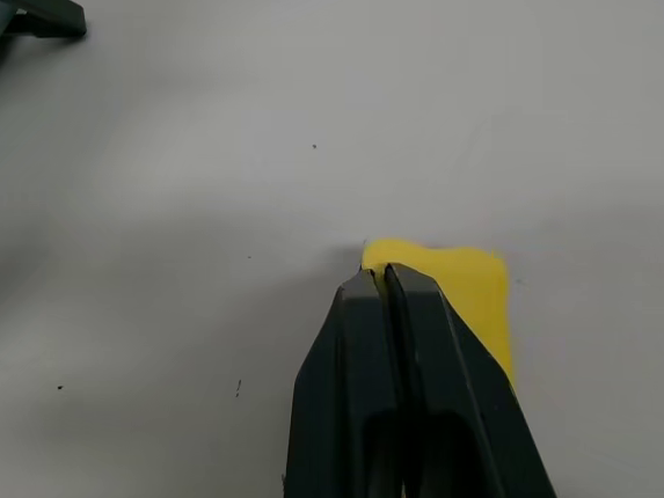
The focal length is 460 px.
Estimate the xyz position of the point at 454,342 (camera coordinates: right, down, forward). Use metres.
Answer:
(0.018, 0.014, 0.066)

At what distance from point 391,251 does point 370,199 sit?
32mm

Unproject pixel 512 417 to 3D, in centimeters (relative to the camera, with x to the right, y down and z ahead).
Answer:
(2.4, 2.3, 6.1)

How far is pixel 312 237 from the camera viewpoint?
133 millimetres

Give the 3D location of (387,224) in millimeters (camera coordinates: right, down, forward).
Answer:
(17, -7, 136)

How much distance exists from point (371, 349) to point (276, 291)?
0.062 meters

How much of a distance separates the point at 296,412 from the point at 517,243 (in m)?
0.092

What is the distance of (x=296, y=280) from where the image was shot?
126 millimetres

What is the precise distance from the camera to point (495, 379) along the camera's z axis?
0.212 feet

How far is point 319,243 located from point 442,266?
0.040 m

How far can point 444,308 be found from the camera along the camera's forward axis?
7.1 cm

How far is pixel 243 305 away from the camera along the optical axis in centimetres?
12.3

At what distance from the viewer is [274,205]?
140 millimetres

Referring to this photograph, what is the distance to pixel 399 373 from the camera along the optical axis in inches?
2.61

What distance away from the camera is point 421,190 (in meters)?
0.142

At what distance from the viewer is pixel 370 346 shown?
0.066 metres

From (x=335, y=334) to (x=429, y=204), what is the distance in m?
0.078
